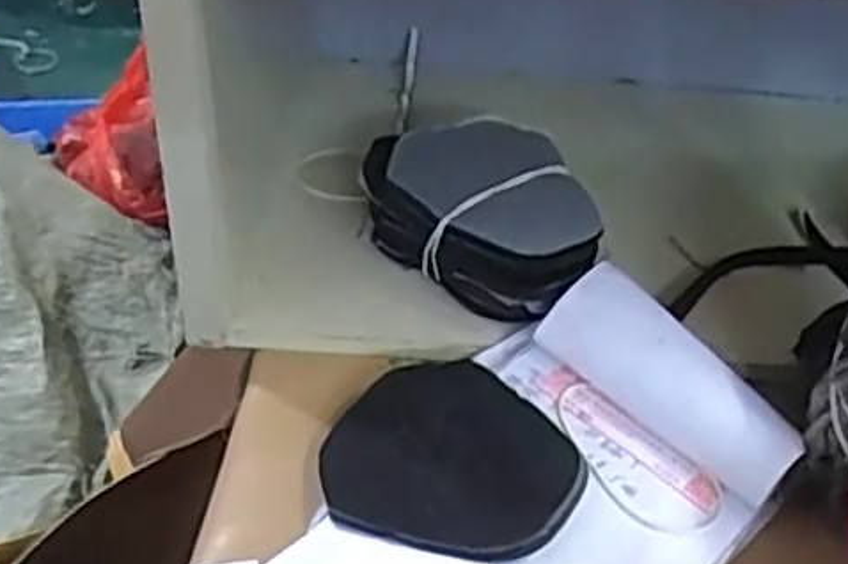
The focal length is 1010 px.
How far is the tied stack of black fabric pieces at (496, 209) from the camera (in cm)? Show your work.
Edge pixels: (370, 221), (601, 221)
True size ≈ 12.1 cm
Size in pixels = 601 - 370 = 231 px
Distance from the camera = focal length · true size / size in pixels = 1010 · 12.1 / 231 = 52.9 cm
